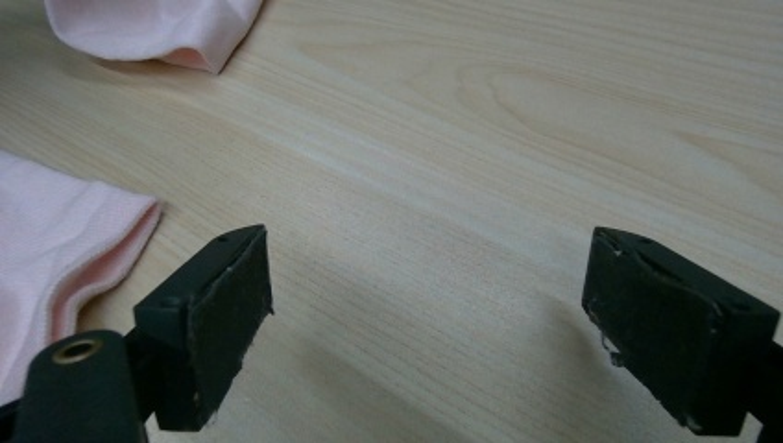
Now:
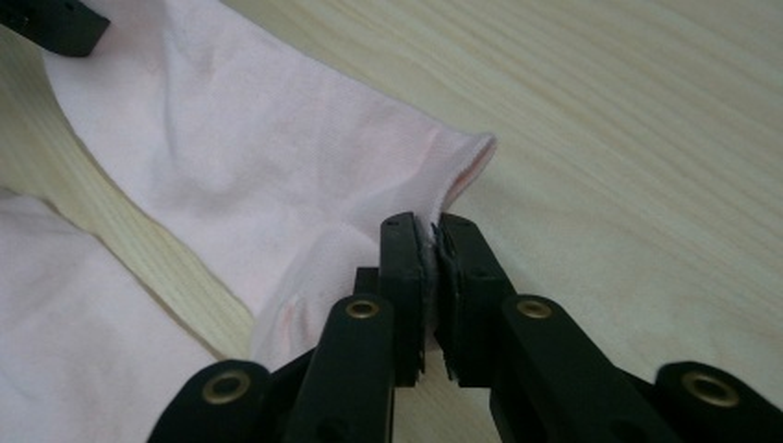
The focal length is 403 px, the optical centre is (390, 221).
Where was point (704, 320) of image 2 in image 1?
[484, 76]
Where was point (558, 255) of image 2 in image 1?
[373, 68]
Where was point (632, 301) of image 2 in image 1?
[431, 79]
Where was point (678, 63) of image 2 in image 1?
out of view
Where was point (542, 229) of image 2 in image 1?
[359, 58]
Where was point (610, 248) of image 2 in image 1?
[410, 56]
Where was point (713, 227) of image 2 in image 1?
[483, 29]
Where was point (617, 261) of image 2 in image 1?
[417, 61]
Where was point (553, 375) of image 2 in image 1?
on the gripper
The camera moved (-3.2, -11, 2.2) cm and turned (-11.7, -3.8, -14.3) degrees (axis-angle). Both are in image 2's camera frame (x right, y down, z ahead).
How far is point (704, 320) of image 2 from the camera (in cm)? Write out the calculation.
Match in image 1: (484, 76)
Lens distortion: small
Without the rotation = (484, 76) rotated by (11.7, 3.8, 14.3) degrees = (571, 7)
Parallax in y = 7 - 320 = -313 px
Pixels from centre = 7 - 221 = -214 px
Depth = (focal length * move down - pixels from centre * move ahead) / parallax = (403 * (-11) - (-214) * 2.2) / (-313) = (-4433 - (-470.8)) / (-313) = -3962.2 / (-313) = 12.7 cm
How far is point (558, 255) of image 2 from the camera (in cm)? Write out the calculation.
Match in image 1: (373, 68)
Lens distortion: small
Without the rotation = (373, 68) rotated by (11.7, 3.8, 14.3) degrees = (453, -31)
Parallax in y = -31 - 255 = -286 px
Pixels from centre = -31 - 221 = -252 px
Depth = (focal length * move down - pixels from centre * move ahead) / parallax = (403 * (-11) - (-252) * 2.2) / (-286) = (-4433 - (-554.4)) / (-286) = -3878.6 / (-286) = 13.6 cm
